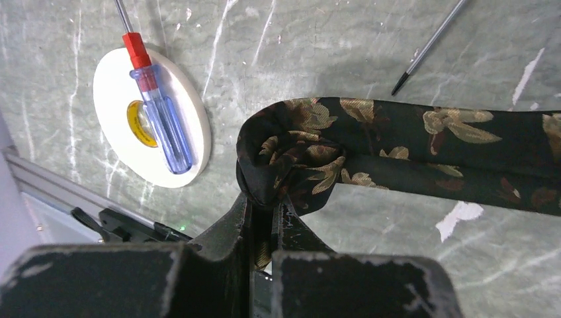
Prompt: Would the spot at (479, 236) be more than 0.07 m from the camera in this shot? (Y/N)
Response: Y

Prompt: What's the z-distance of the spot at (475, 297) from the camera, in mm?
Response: Roughly 186 mm

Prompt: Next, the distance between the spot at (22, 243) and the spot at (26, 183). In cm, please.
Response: Roughly 11.7 cm

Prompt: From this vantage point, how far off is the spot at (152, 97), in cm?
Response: Roughly 20.0 cm

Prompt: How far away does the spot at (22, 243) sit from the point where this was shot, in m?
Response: Roughly 0.458 m

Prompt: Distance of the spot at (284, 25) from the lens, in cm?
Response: Roughly 16.5 cm

